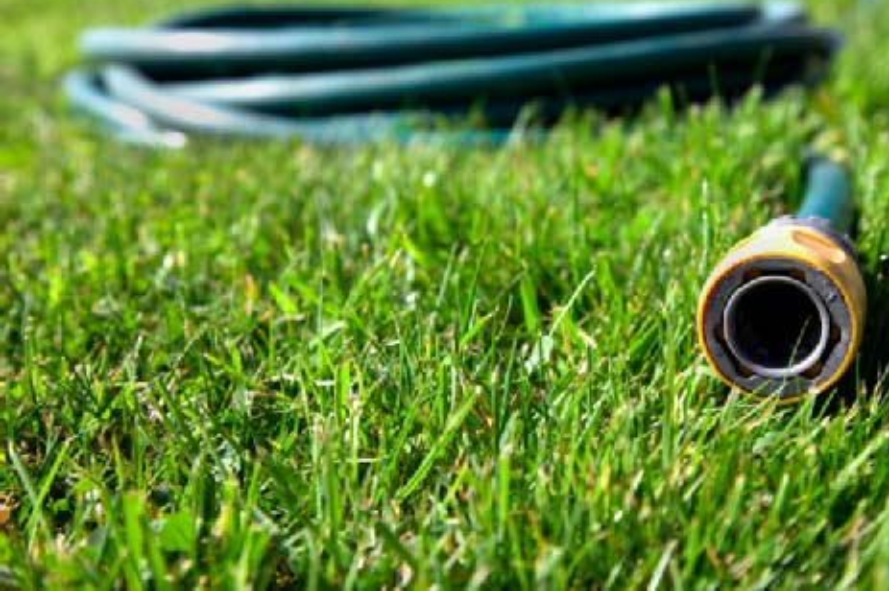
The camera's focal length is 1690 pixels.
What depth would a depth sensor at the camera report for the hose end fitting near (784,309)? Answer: about 36.5 cm
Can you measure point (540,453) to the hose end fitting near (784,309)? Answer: about 6.6 cm
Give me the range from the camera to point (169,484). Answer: about 34.7 cm
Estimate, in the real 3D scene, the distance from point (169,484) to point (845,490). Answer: about 13.6 cm
